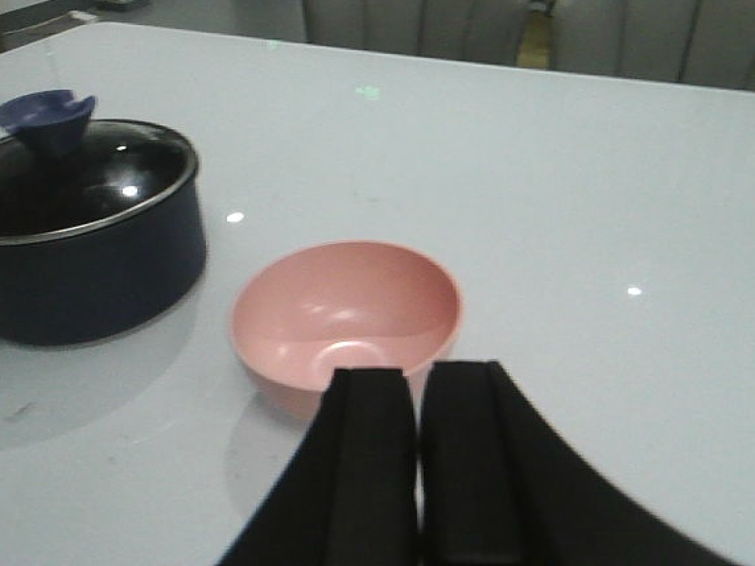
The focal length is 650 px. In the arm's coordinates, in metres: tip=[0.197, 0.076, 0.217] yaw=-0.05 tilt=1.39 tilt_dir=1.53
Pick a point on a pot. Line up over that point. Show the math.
Pot: pixel (94, 232)
Going straight down, the gripper lands at: (418, 412)
Error right in the picture ≈ -0.192 m
Error up in the picture ≈ 0.247 m
Picture right, in the arm's axes = (cos(yaw), sin(yaw)) = (cos(-0.05), sin(-0.05)) = (0.999, -0.050)
Picture up, in the arm's axes = (-sin(yaw), cos(yaw)) = (0.050, 0.999)
Move = error right · picture right + error up · picture up = -0.192 · (0.999, -0.050) + 0.247 · (0.050, 0.999) = (-0.179, 0.256) m
Goal = tip + move = (0.197, 0.076) + (-0.179, 0.256) = (0.018, 0.332) m
Distance to move = √((-0.179)² + 0.256²) = 0.312 m
Lined up before the move (within 0.02 m)? 0.312 ≥ 0.02, so no
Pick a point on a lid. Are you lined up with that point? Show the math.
Lid: pixel (126, 164)
Going straight down, the gripper lands at: (418, 412)
Error right in the picture ≈ -0.200 m
Error up in the picture ≈ 0.325 m
Picture right, in the arm's axes = (cos(yaw), sin(yaw)) = (cos(-0.05), sin(-0.05)) = (0.999, -0.050)
Picture up, in the arm's axes = (-sin(yaw), cos(yaw)) = (0.050, 0.999)
Move = error right · picture right + error up · picture up = -0.200 · (0.999, -0.050) + 0.325 · (0.050, 0.999) = (-0.184, 0.335) m
Goal = tip + move = (0.197, 0.076) + (-0.184, 0.335) = (0.013, 0.411) m
Distance to move = √((-0.184)² + 0.335²) = 0.382 m
Lined up (within 0.02 m)? 0.382 ≥ 0.02, so no
